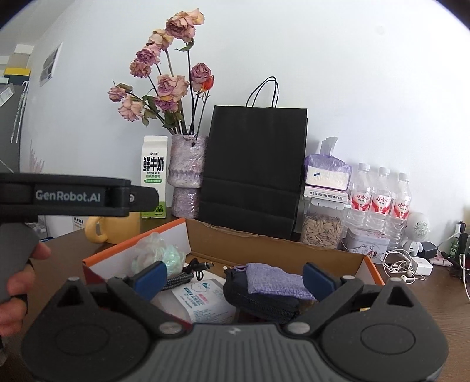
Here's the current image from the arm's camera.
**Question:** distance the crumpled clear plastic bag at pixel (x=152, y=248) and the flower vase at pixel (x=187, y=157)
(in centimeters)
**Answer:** 39.1 cm

